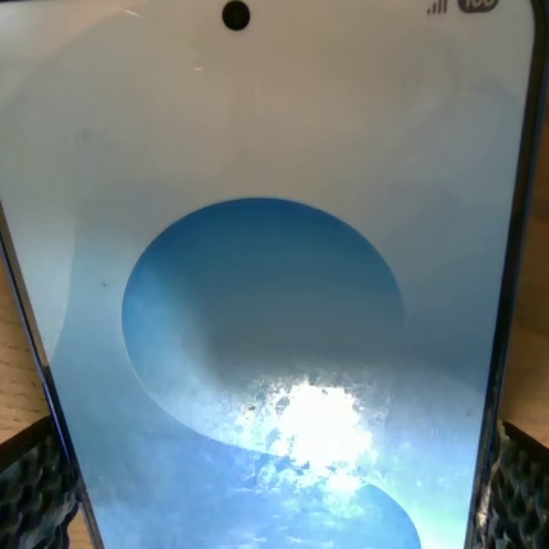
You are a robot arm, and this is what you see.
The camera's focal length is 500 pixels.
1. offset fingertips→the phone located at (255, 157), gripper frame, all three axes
0.3 centimetres to the left / 5.7 centimetres up / 0.4 centimetres back.
